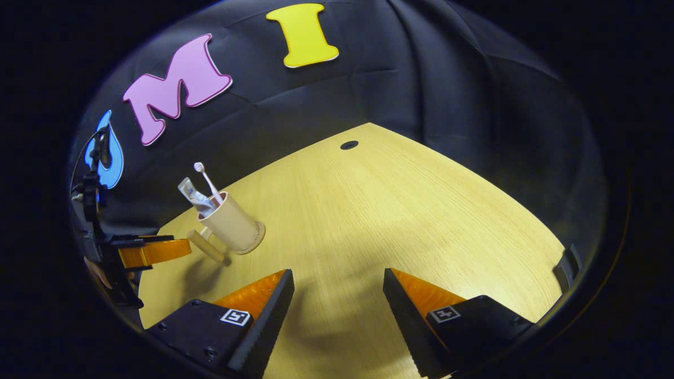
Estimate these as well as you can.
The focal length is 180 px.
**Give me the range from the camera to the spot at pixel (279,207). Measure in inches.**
14.6 inches.

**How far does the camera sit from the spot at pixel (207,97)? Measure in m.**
0.348 metres.

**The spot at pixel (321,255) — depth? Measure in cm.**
23.9 centimetres.

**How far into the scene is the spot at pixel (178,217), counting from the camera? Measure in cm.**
55.6 centimetres.

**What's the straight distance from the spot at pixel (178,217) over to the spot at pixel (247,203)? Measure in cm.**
48.4 centimetres.

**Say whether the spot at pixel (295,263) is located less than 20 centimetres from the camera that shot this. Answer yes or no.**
No.

